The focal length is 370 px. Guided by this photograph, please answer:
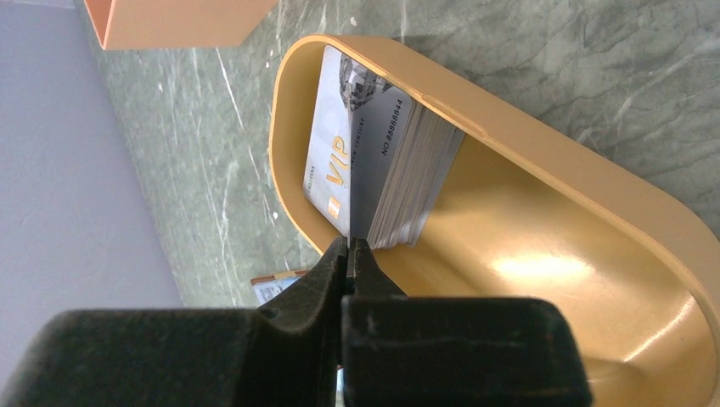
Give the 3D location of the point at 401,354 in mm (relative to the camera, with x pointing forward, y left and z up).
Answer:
(31, -3, -13)

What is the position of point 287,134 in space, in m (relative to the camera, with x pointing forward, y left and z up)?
(0.194, 0.042, 0.035)

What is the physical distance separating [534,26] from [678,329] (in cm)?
10.9

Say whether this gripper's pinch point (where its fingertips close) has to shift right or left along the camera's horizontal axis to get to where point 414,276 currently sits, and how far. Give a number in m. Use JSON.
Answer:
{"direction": "right", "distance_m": 0.030}

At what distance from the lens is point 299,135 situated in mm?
196

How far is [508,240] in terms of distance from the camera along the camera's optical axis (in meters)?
0.155

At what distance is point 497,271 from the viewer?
163 mm

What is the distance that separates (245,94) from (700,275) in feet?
0.951

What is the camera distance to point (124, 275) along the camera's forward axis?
68.2 cm

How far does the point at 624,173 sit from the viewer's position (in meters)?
0.109

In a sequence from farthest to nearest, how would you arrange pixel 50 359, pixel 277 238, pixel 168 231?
pixel 168 231, pixel 277 238, pixel 50 359

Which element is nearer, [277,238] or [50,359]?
[50,359]

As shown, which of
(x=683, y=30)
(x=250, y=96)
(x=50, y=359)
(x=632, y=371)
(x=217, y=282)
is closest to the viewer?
(x=50, y=359)

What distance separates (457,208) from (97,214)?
732 millimetres

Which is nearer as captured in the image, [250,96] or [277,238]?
[250,96]

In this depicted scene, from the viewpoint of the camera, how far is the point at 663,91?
10.7 centimetres

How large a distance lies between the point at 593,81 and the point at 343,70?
0.093 m

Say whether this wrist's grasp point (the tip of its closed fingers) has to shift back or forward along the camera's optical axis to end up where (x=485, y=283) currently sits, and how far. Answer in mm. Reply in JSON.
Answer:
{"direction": "forward", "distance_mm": 20}

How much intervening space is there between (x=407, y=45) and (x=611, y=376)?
0.517ft

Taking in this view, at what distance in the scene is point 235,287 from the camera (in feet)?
1.475

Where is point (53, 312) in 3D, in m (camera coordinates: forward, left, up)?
(0.613, 0.527, -0.187)

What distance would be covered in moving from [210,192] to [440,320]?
42.7cm

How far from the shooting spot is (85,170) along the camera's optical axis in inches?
26.14

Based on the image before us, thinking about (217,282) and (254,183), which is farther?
(217,282)

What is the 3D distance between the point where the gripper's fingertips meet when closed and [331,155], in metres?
0.053

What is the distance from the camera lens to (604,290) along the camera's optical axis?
0.131m

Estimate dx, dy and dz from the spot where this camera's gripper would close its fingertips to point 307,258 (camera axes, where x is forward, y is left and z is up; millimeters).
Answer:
(146, 41, -26)
